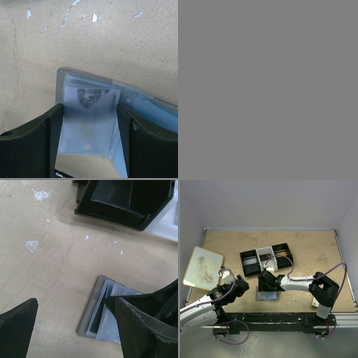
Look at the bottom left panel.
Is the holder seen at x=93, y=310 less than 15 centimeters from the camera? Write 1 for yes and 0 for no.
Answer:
0
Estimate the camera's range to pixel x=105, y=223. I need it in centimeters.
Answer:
27.5 centimeters
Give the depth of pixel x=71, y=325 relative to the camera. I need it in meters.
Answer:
0.258 meters
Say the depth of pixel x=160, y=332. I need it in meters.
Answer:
0.074 meters
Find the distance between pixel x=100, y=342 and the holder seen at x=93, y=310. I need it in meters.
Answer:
0.067 meters
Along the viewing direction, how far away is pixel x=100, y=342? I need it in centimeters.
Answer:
28.6 centimeters
